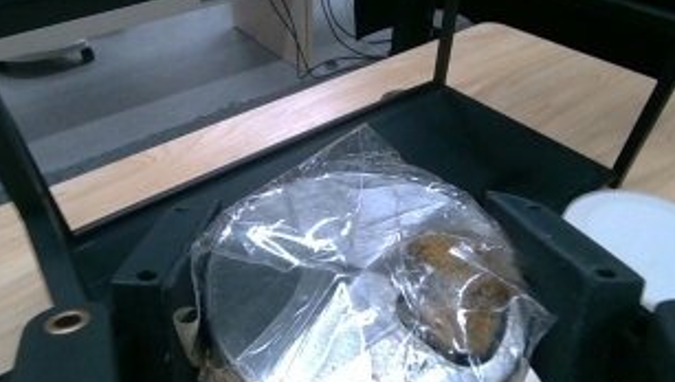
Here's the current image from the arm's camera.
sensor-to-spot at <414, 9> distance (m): 1.599
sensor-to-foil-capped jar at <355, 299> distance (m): 0.077
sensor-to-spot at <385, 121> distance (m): 0.460
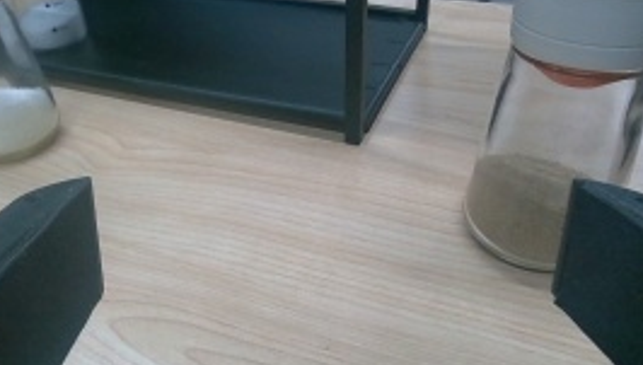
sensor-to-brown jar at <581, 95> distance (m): 0.212
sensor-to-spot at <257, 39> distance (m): 0.469
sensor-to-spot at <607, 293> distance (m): 0.091
